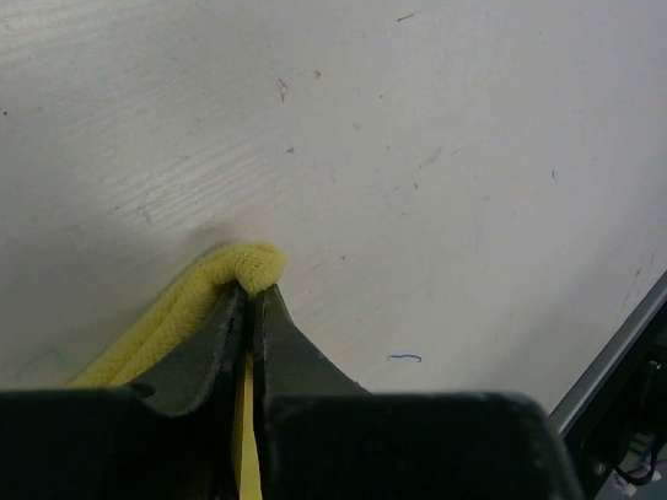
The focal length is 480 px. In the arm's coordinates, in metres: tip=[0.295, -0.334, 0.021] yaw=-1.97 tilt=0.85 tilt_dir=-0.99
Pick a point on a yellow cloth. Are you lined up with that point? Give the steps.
Yellow cloth: pixel (173, 318)
Spot straight below the gripper: (237, 277)
Error right in the image ≈ -0.024 m
Error up in the image ≈ -0.007 m
Image right, in the arm's axes = (cos(yaw), sin(yaw)) = (cos(-1.97), sin(-1.97)) = (-0.389, -0.921)
Image up, in the arm's axes = (-sin(yaw), cos(yaw)) = (0.921, -0.389)
Move = error right × image right + error up × image up = -0.024 × (-0.389, -0.921) + (-0.007) × (0.921, -0.389) = (0.003, 0.025) m
Target = tip + move = (0.295, -0.334) + (0.003, 0.025) = (0.298, -0.309) m
Distance to move = √(0.003² + 0.025²) = 0.025 m
Lined up (within 0.02 m)? 0.025 ≥ 0.02, so no
